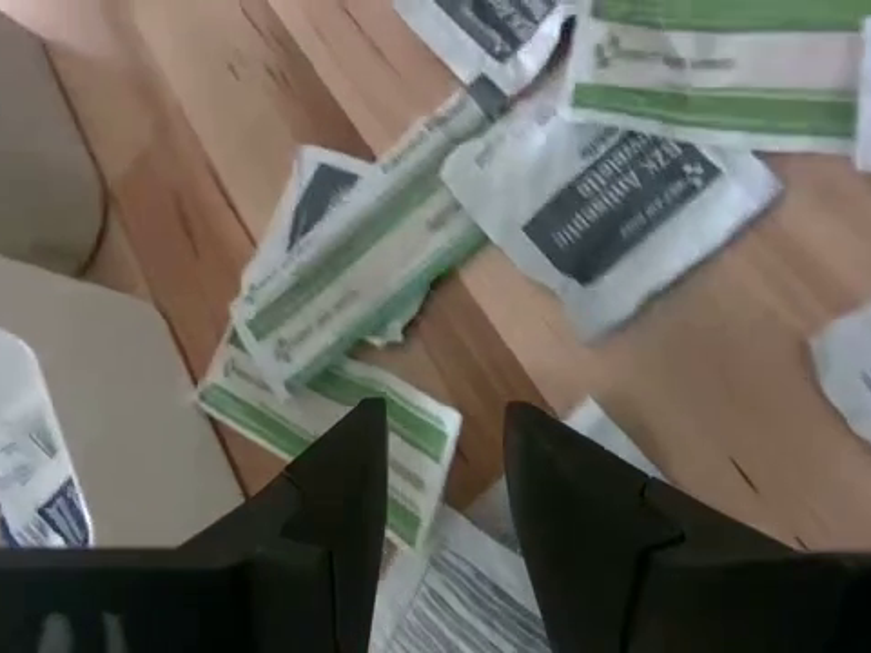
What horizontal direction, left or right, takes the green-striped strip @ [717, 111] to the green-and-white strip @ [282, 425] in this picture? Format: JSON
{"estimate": "left"}
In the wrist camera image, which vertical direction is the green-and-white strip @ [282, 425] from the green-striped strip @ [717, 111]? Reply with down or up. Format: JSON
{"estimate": "down"}
